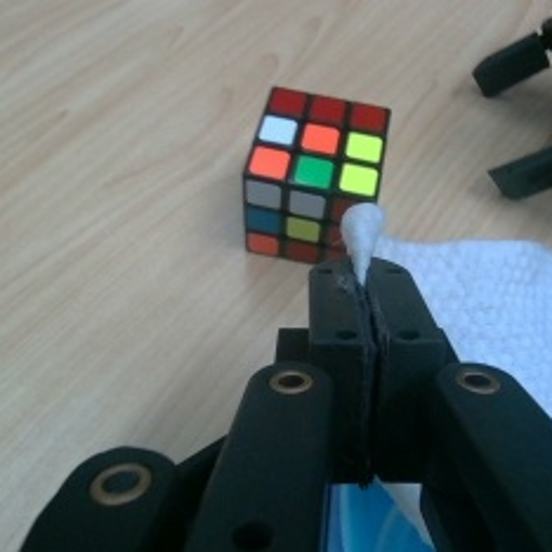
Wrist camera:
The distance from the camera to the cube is 21.6 centimetres.
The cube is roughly 5.5 centimetres across.
